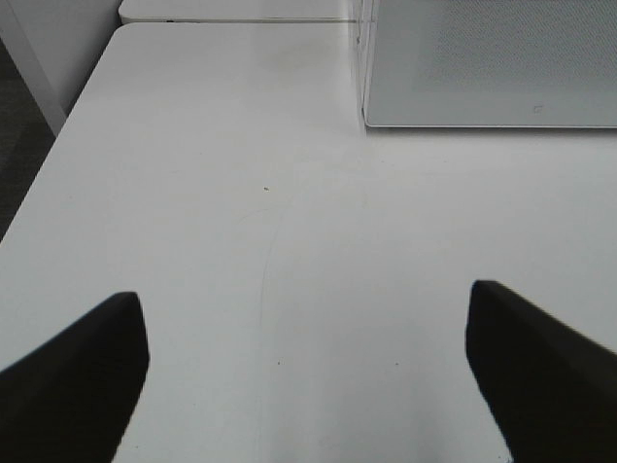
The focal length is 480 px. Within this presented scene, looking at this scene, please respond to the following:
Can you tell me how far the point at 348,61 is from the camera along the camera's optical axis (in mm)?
629

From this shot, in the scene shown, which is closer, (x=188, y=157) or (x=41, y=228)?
(x=41, y=228)

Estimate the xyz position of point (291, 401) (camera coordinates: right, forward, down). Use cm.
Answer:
(-1.3, 36.2, 12.5)

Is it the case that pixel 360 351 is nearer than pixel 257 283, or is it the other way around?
pixel 360 351

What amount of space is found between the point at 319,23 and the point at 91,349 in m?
0.680

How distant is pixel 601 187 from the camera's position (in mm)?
485

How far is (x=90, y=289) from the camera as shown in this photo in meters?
0.424

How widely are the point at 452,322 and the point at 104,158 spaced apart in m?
0.396

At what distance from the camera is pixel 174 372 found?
0.378 metres

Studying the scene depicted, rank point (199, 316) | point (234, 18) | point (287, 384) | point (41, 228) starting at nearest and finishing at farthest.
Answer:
point (287, 384) → point (199, 316) → point (41, 228) → point (234, 18)

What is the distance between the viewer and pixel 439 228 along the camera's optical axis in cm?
45.8

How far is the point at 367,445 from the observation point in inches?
13.54

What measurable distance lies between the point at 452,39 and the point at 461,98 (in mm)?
73

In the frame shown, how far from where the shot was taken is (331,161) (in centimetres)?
51.5

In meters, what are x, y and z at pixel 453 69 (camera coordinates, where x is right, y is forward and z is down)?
(0.142, 0.466, -0.158)

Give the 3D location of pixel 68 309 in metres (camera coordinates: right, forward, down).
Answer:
(-0.203, 0.412, 0.066)

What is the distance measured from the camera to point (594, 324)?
396 millimetres

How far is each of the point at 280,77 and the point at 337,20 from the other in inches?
6.16

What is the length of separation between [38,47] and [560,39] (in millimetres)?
550

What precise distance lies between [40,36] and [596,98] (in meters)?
0.611

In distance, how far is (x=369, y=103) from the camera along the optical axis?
0.499 m

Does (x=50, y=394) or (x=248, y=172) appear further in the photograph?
(x=248, y=172)

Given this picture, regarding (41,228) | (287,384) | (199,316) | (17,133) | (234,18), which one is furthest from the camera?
(17,133)
